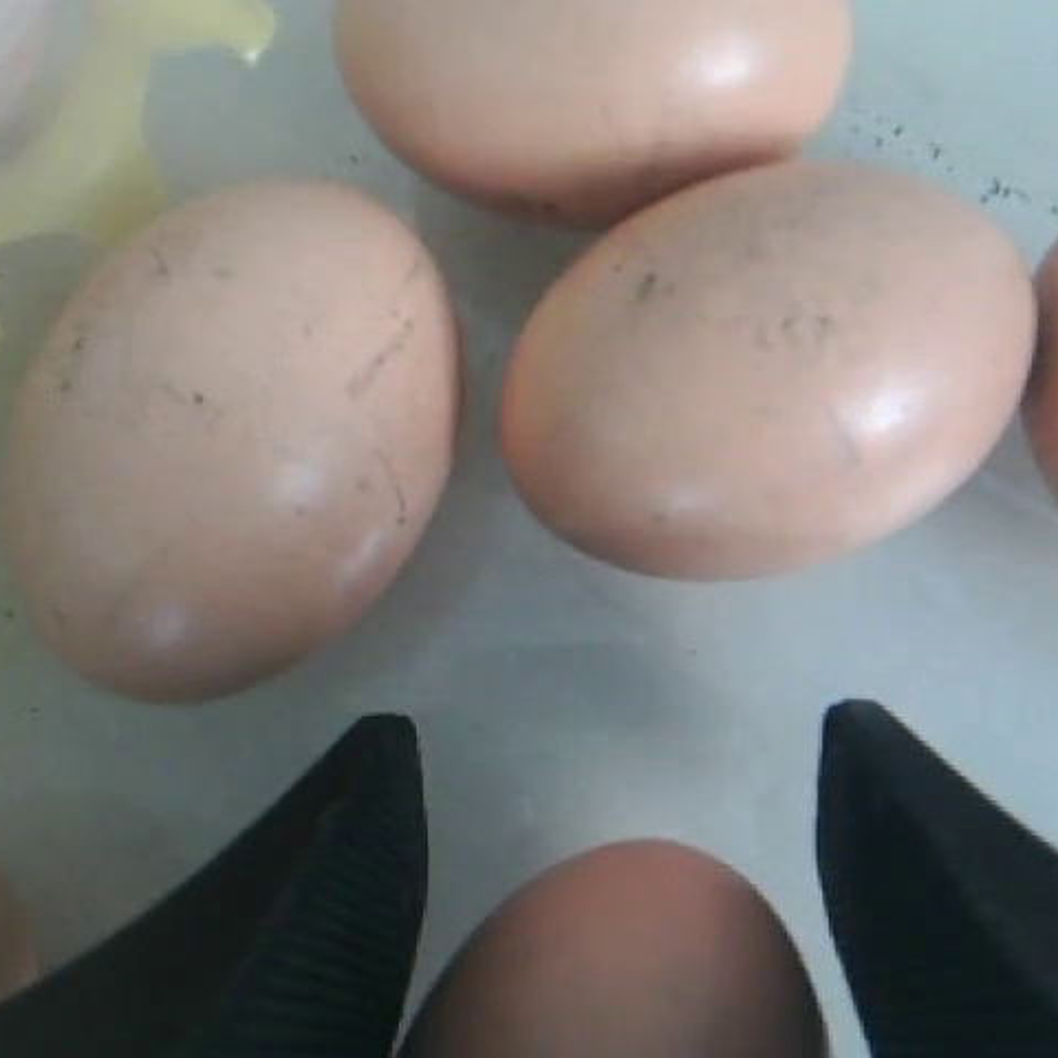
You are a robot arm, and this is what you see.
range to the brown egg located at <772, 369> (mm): 99
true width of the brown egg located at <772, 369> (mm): 55
